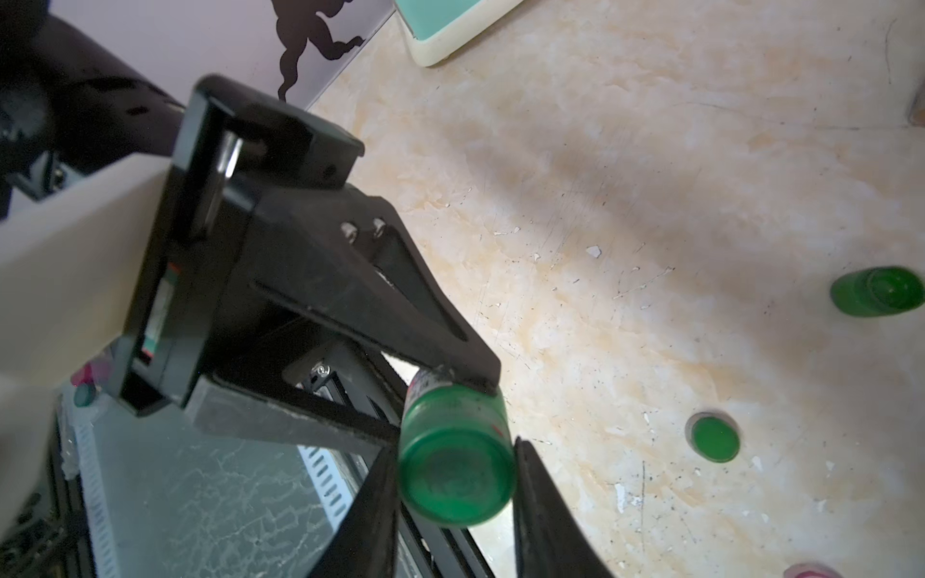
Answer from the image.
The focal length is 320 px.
What distance separates the lid from the camera in inches? Round it.
3 in
For the lid, is its width over 2.6 in? Answer yes or no.
No
